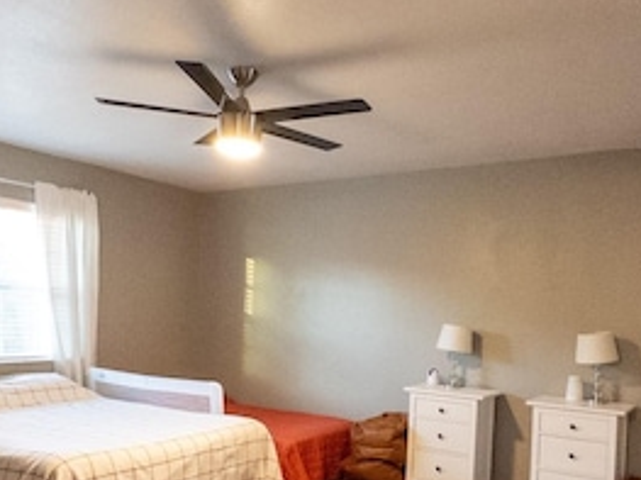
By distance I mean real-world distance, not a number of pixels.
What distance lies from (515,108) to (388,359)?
2.19 metres

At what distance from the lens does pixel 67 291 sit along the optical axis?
4.64 m

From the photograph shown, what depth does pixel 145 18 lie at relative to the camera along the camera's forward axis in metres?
2.52

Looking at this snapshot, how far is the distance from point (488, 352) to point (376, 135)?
1.72 m

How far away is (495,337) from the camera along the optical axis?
14.1ft

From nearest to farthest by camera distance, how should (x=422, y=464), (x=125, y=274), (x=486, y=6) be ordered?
(x=486, y=6) < (x=422, y=464) < (x=125, y=274)

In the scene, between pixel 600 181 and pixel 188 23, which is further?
pixel 600 181

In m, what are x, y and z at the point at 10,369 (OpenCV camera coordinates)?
(-2.24, 0.96, 4.36)

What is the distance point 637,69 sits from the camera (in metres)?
2.80

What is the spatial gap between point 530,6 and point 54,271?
371 centimetres

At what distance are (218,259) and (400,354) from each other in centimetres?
202

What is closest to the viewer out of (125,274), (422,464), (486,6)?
(486,6)

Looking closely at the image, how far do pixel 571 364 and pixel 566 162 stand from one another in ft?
4.43

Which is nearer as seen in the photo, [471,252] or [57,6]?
[57,6]

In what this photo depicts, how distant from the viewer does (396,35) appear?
8.49 feet

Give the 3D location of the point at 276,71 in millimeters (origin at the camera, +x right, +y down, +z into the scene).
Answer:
(-201, -745, 3002)

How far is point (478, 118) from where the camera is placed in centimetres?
352

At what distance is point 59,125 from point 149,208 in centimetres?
153

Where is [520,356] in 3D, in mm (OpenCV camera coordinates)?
(1391, 840, 4181)

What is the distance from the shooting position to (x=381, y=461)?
4.19m

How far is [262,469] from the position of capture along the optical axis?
11.3ft

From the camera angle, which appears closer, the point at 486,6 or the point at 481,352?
the point at 486,6

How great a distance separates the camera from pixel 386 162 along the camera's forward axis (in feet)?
15.0
